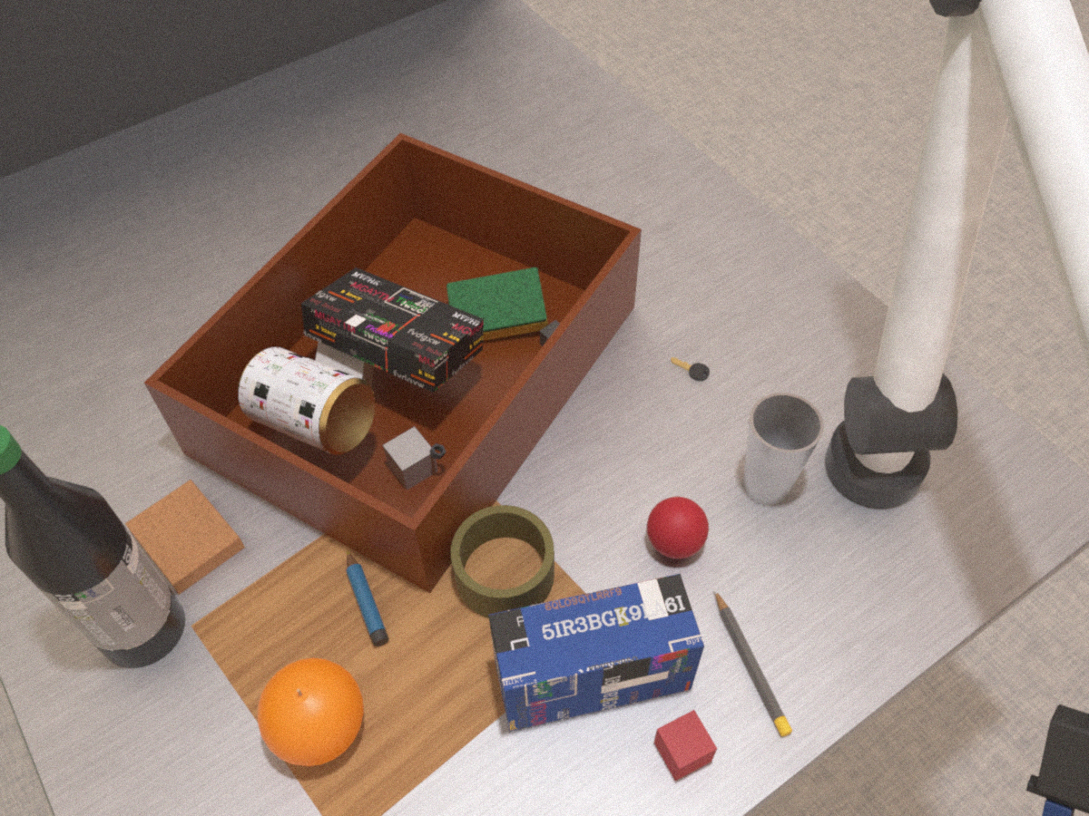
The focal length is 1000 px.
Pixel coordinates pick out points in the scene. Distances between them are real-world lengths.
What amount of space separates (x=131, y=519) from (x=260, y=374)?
188 mm

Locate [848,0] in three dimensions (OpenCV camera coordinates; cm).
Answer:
(82.7, -111.1, 272.8)

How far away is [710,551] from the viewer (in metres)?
0.937

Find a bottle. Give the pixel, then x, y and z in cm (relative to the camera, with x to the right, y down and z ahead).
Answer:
[86, 562], at (-33.7, 11.4, 73.6)

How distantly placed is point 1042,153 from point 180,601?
2.563ft

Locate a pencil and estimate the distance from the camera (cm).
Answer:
[753, 667], 86.1 cm

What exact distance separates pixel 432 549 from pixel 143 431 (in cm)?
36.1

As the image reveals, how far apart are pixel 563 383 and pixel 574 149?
40.5 centimetres

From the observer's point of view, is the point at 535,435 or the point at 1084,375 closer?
the point at 535,435

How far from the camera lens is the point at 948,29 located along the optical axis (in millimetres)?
705

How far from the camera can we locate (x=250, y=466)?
0.923 metres

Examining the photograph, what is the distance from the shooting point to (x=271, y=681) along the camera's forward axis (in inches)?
31.59

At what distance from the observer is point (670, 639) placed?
78.3 centimetres

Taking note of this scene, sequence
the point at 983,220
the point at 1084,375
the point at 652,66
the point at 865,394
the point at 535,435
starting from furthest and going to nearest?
the point at 652,66 > the point at 983,220 > the point at 1084,375 > the point at 535,435 > the point at 865,394

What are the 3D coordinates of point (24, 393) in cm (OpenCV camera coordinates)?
(-54.8, -1.5, 105.4)

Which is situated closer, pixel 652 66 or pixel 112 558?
pixel 112 558

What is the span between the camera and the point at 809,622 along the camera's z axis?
35.23 inches

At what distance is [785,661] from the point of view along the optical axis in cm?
87.4

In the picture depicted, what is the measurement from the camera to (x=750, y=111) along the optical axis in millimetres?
2462
